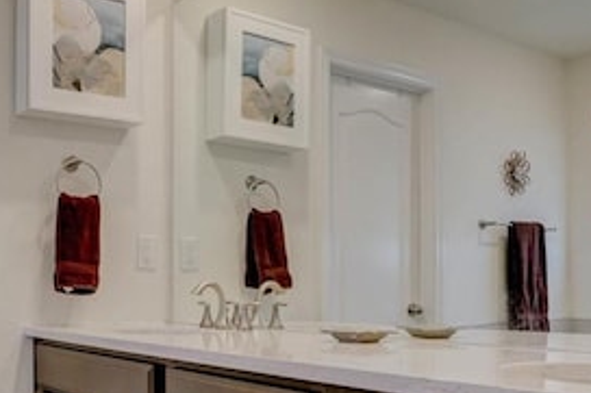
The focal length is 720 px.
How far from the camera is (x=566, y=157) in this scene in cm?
160

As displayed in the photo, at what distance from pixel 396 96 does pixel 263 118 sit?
0.54 m

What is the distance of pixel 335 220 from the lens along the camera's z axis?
2.12 metres

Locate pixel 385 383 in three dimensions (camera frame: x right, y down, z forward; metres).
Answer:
(0.13, 0.28, 1.06)

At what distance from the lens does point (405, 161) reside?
197 cm

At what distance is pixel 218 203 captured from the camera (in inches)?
98.1

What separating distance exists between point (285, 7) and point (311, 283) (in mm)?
850

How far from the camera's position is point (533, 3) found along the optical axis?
5.69 feet

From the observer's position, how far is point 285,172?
2307 millimetres

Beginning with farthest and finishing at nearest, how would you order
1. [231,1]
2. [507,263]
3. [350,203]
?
[231,1]
[350,203]
[507,263]

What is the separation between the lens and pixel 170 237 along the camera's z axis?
2.57 m

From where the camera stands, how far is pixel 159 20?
2.69 meters

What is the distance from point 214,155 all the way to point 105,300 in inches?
24.8

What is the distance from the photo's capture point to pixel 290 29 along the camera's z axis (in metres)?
2.31

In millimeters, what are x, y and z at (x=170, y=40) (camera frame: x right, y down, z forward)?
(-463, -562, 2694)

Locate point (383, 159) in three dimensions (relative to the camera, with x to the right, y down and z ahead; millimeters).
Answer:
(228, -92, 2023)

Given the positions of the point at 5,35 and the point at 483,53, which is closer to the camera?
the point at 483,53

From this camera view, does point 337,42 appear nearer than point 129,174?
Yes

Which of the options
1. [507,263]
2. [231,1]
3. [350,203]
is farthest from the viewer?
[231,1]

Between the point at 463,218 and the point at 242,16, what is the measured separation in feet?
3.61

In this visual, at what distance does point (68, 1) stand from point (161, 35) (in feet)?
1.40

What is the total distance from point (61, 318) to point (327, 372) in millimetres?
1418

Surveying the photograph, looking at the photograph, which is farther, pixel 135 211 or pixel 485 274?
pixel 135 211
